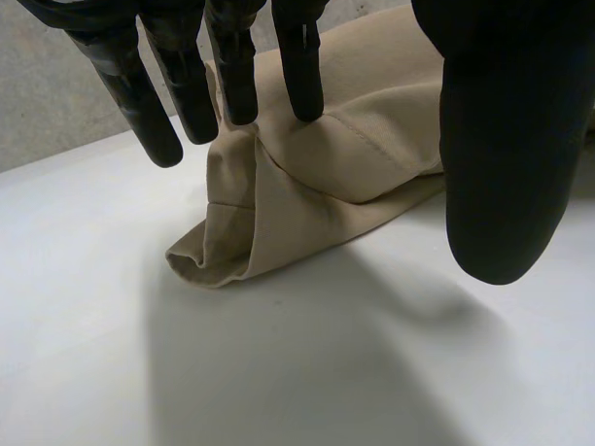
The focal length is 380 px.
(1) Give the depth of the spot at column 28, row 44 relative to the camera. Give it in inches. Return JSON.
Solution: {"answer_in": 21.4}
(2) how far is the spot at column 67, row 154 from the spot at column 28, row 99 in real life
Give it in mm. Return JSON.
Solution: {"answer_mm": 102}
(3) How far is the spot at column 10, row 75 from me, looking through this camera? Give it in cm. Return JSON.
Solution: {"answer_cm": 55.0}
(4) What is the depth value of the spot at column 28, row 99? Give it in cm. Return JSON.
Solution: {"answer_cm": 56.8}
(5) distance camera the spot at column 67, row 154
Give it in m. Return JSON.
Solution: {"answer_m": 0.565}
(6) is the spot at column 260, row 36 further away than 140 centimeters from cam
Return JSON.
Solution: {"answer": false}
